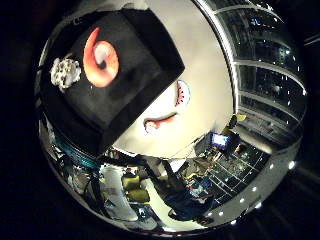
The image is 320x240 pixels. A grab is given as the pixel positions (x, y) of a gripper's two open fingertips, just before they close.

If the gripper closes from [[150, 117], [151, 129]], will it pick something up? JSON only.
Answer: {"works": false, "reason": "finger_hits_object"}

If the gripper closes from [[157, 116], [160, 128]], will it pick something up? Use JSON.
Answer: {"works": true}

